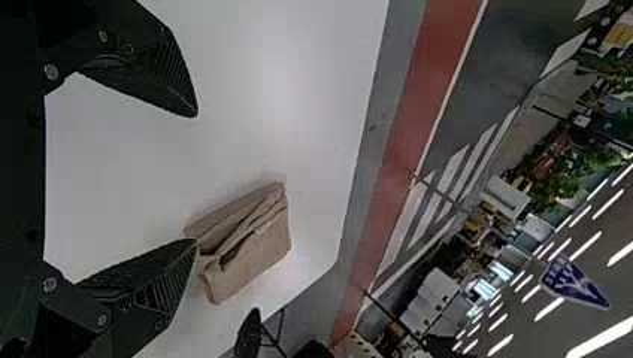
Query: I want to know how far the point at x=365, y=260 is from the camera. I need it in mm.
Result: 4291 mm
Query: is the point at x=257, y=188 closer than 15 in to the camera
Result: no
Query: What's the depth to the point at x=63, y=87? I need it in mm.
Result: 273 mm
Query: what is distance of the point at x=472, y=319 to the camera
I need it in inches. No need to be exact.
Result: 288 in
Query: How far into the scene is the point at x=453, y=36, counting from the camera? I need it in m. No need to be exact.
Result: 2.49 m
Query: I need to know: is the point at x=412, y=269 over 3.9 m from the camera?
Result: yes
